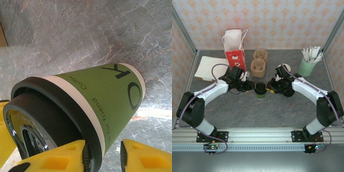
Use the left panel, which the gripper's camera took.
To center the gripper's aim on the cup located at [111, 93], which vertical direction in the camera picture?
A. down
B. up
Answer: B. up
